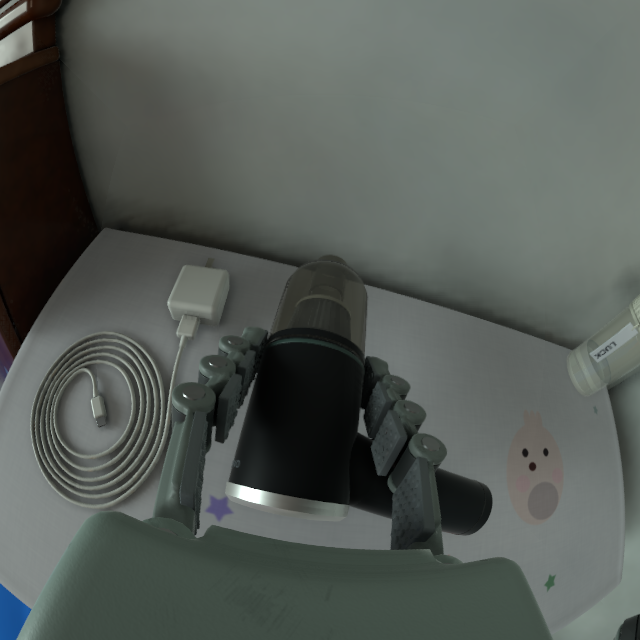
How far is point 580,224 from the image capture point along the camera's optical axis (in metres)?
0.202

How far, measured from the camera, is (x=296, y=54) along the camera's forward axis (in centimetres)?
14.6

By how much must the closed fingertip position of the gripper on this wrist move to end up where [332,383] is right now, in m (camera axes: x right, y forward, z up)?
(0.009, -0.022, 0.000)

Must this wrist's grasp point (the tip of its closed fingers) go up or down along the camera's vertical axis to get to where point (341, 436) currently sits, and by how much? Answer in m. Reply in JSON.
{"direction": "down", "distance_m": 0.021}

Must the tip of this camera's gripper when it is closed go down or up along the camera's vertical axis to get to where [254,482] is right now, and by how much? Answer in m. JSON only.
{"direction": "down", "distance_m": 0.035}

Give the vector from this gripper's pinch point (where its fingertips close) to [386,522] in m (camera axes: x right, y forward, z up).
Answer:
(0.054, 0.028, -0.123)

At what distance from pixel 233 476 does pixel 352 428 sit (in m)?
0.057

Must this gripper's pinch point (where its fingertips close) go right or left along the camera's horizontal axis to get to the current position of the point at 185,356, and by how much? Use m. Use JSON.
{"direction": "left", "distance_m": 0.107}

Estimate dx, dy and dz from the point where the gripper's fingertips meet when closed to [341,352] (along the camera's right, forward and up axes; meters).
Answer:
(0.014, -0.011, 0.013)

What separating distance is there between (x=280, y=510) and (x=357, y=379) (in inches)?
2.82

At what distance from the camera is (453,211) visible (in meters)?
0.237

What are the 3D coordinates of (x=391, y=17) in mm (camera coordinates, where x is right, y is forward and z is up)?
(49, 113, 207)

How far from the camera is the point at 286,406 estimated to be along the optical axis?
11.6cm

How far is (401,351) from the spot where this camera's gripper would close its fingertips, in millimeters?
144

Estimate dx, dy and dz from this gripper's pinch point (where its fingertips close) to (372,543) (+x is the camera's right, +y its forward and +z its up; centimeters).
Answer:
(4.2, 1.7, -13.5)

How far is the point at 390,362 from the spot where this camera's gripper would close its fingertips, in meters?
0.129

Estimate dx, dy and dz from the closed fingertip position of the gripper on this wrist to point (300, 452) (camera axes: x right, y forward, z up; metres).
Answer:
(-0.004, -0.043, -0.023)

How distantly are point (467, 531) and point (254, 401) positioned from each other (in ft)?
0.466

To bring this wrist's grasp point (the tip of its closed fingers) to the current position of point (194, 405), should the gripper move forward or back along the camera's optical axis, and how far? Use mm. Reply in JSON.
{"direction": "back", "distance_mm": 67}

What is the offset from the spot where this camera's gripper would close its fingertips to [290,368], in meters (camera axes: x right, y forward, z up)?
(-0.009, -0.020, 0.007)
